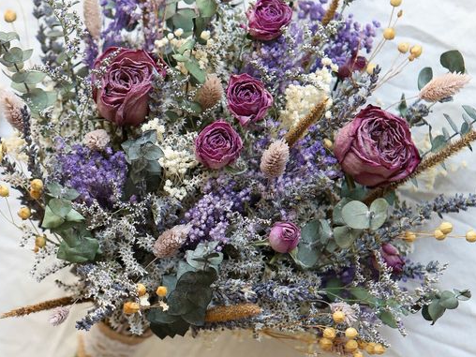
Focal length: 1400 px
- What distance is there between the cream ribbon wrap @ <106, 349> and the burgundy rose bloom @ <376, 148> (centimeters)?
- About 25.1 cm.
- Distance of the cream ribbon wrap @ <106, 349> from the lens (centimeters)?
- It's 92.1 cm away.
- The cluster of yellow berries @ <449, 232> is how far from the camera (centimeters)?
- 80.0 cm.
- Guess how far the burgundy rose bloom @ <376, 148> is from the lens. Report lengths in centimeters.
- Looks like 77.6 cm.
